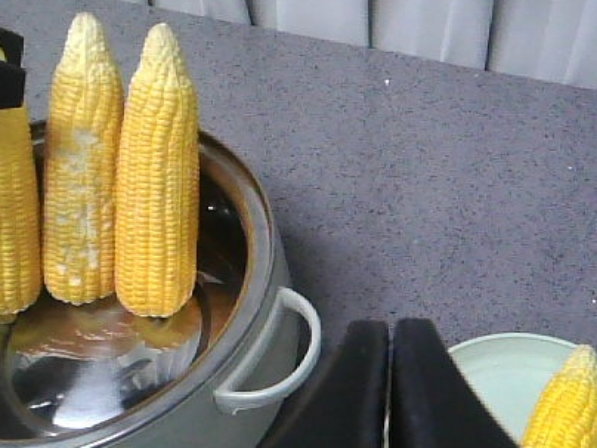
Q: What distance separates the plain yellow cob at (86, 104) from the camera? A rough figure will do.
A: ~44cm.
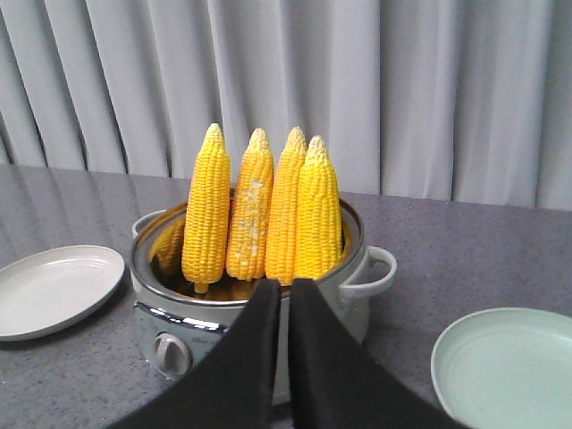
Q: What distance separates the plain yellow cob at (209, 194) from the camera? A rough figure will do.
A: ~49cm.
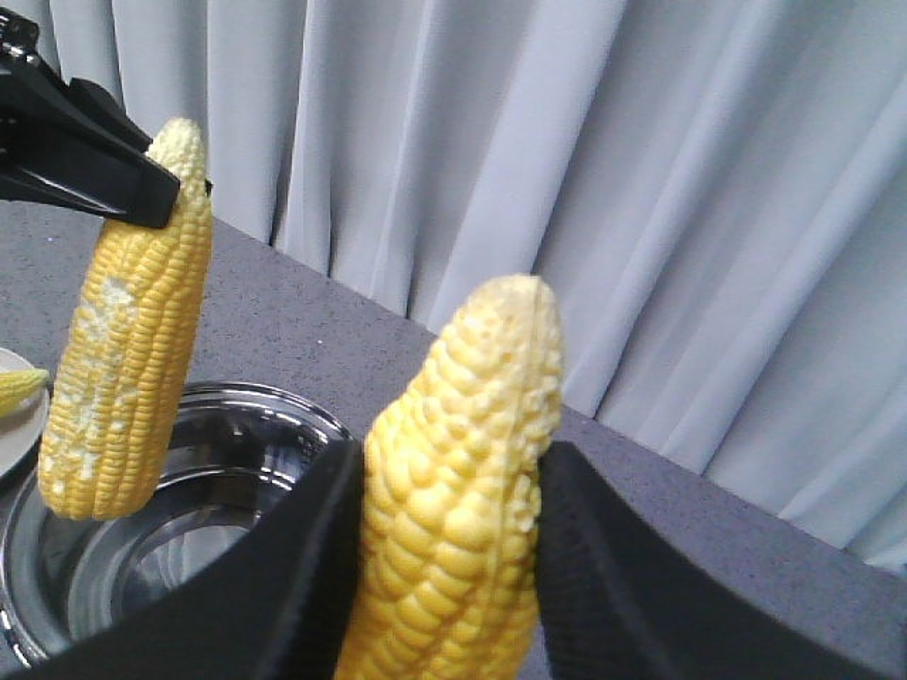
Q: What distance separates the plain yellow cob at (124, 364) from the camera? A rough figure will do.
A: ~29cm.
